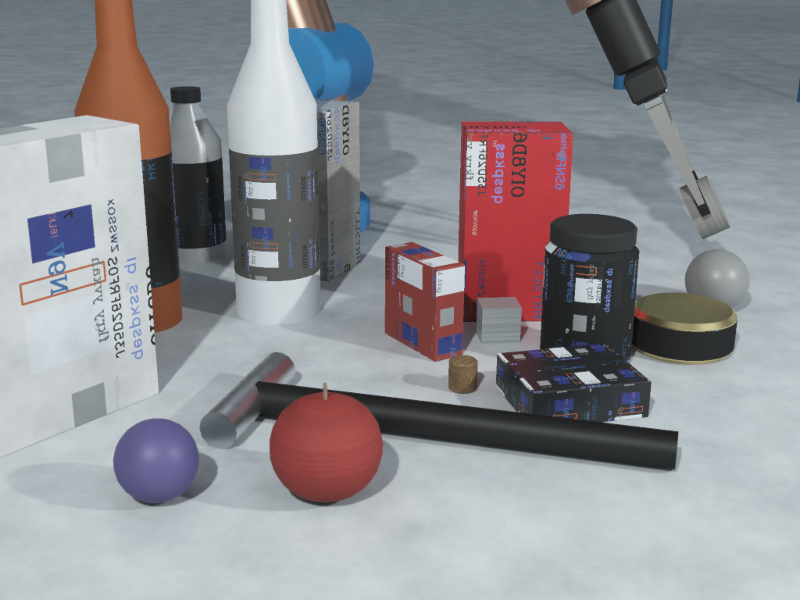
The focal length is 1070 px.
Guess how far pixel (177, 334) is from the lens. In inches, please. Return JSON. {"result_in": 35.9}
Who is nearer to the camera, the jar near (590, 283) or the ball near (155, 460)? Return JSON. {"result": "ball"}
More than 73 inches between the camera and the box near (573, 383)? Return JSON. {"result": false}
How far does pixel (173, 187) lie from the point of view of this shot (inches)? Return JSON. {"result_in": 35.6}
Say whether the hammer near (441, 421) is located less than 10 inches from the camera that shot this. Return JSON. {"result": false}
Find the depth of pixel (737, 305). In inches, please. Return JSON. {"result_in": 38.0}
